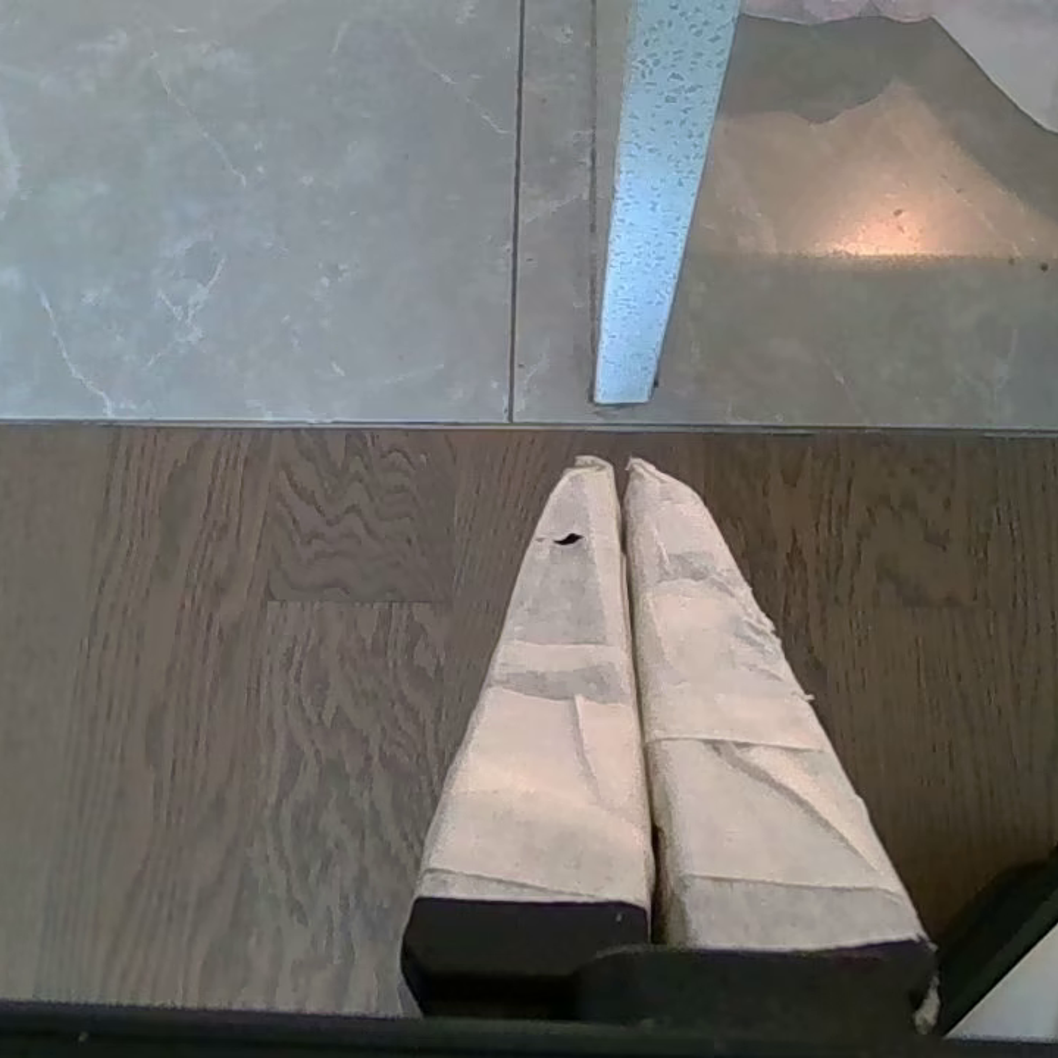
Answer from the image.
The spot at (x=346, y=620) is 0.0 in above the floor.
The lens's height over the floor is 26.5 in.
